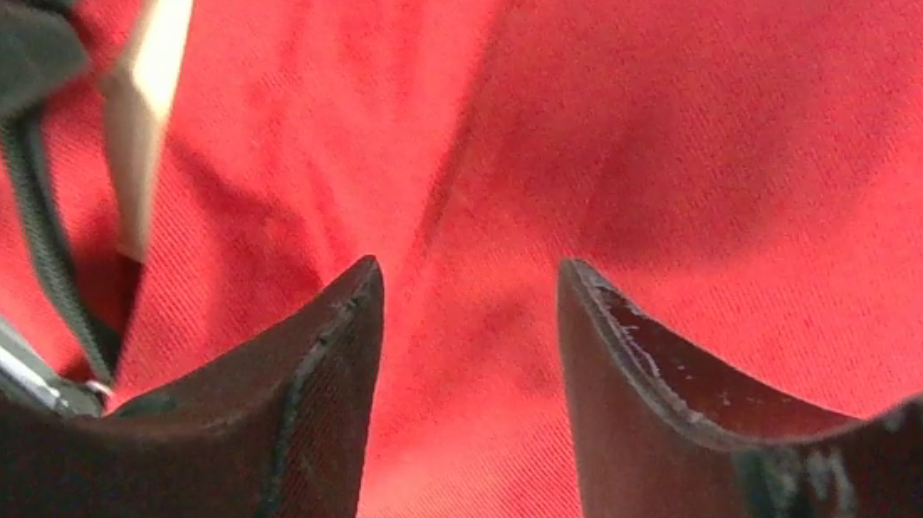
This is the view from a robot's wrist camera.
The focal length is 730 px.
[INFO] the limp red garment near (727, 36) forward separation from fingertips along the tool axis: 4cm.
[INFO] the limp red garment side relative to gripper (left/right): Right.
